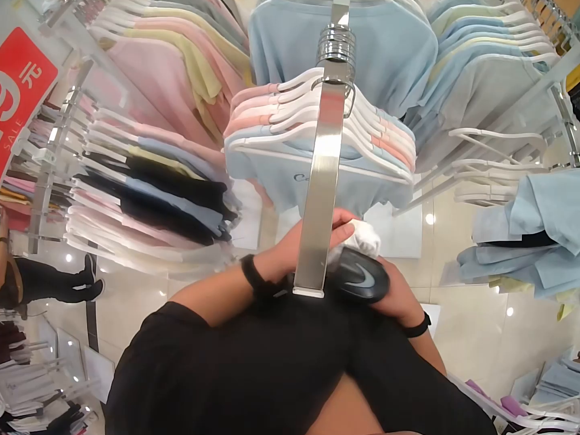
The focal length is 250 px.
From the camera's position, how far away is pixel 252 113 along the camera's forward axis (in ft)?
1.510

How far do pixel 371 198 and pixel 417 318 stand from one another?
318mm

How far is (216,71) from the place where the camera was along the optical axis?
471 mm

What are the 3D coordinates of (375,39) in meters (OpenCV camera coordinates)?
(0.165, -0.344, 0.369)

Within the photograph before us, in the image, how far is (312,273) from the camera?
204mm

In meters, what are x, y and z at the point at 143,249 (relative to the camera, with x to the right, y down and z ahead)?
(-0.293, 0.065, 0.435)

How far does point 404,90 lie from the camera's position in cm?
47.9

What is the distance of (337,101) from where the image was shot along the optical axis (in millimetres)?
233

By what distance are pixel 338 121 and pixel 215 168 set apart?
0.482m

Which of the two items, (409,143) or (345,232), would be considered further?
(409,143)

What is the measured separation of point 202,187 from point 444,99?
689 mm

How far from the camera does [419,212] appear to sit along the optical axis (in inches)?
56.36

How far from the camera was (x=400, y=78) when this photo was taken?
1.505 ft

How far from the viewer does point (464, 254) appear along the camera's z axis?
1.500ft

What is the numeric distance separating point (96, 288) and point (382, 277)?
1972 millimetres

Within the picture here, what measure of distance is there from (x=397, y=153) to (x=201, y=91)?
0.474m

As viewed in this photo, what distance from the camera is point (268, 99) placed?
42.7cm

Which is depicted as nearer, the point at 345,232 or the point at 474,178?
the point at 345,232

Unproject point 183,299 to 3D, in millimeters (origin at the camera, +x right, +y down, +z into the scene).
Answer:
(-168, 130, 353)

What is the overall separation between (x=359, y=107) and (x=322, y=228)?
0.263 meters
